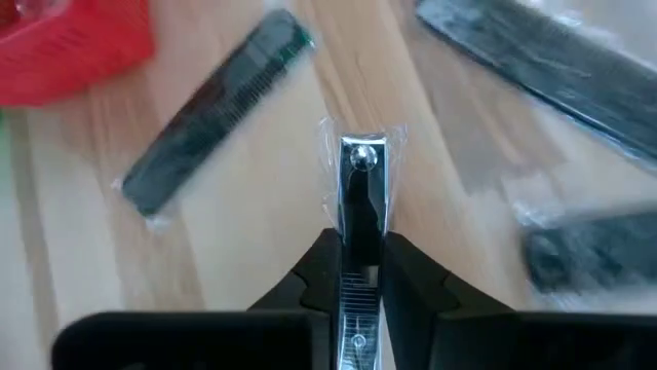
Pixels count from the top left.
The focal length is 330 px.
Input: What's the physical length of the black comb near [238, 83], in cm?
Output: 12.8 centimeters
